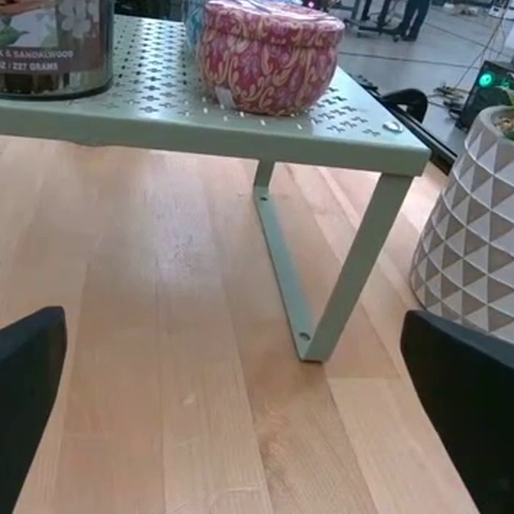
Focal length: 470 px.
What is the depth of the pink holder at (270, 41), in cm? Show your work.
True span ≈ 5.8 cm
Edges: (199, 46), (334, 69)
Span in the image = √((334 - 199)² + (69 - 46)²) = 137 px
Depth = focal length · true span / span in the image = 470 · 5.8 / 137 = 19.9 cm
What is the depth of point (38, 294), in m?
0.289
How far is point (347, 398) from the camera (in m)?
0.255
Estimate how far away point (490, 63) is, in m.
2.948
